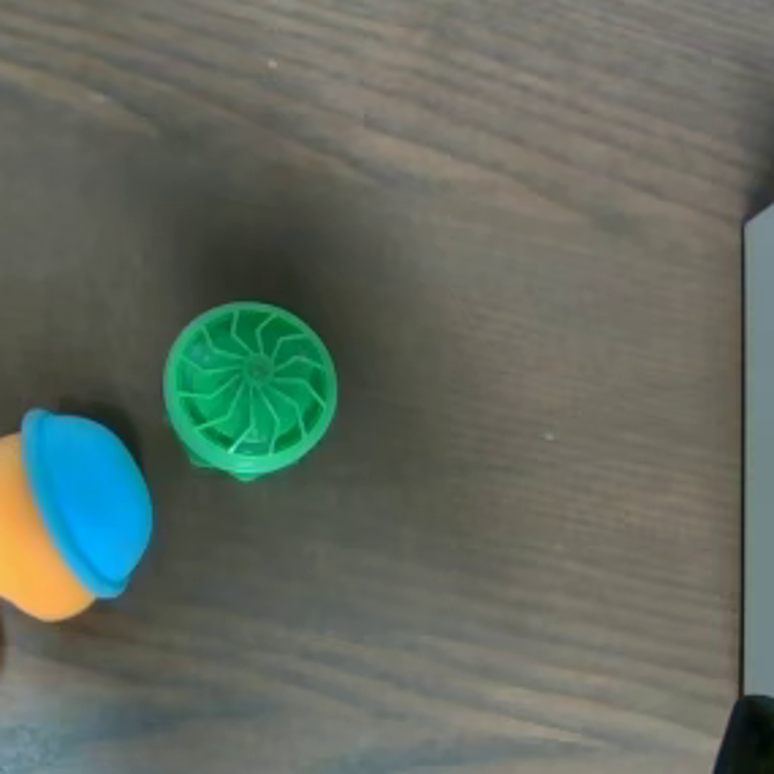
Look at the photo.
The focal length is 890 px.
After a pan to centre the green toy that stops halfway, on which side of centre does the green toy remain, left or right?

left

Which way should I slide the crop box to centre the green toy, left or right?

left

